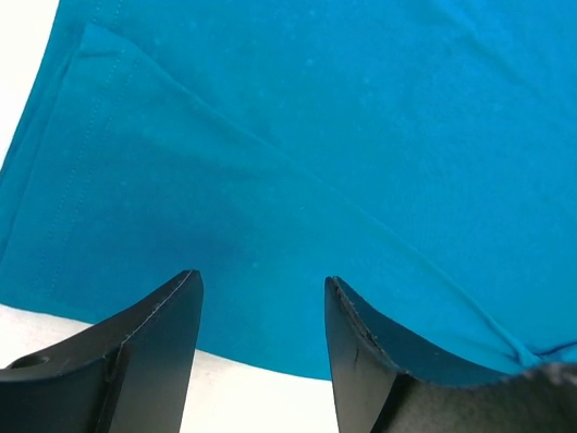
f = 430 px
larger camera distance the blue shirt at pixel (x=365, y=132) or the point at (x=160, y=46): blue shirt at pixel (x=365, y=132)
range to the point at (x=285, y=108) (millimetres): 218
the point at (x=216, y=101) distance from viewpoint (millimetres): 201
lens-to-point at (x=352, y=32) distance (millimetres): 226
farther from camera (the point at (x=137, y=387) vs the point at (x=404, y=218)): point at (x=404, y=218)
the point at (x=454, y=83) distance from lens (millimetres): 264
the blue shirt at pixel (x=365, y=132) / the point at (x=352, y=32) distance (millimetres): 52
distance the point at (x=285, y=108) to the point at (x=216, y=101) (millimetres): 37
